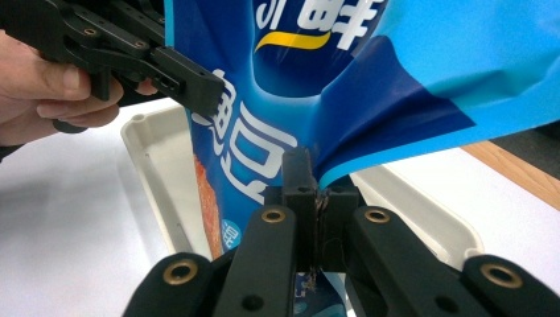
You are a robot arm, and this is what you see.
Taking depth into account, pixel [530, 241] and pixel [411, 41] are 11.0 in apart.
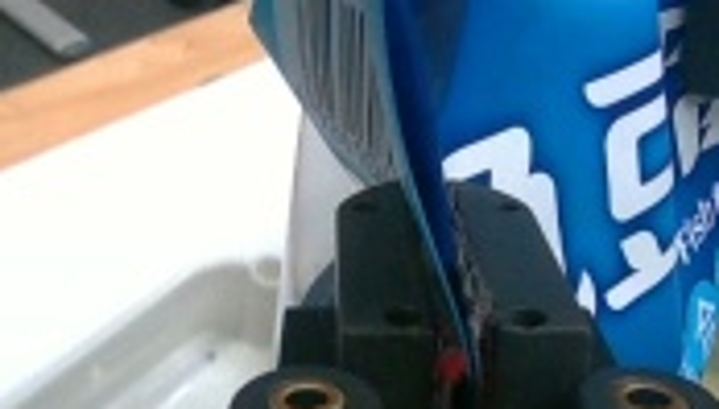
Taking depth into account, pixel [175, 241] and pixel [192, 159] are 2.5 in apart.
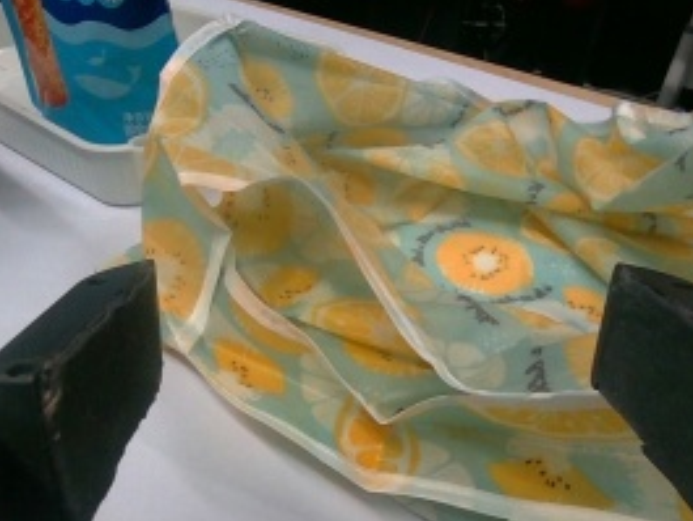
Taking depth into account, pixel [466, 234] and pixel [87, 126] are 8.7 in apart.
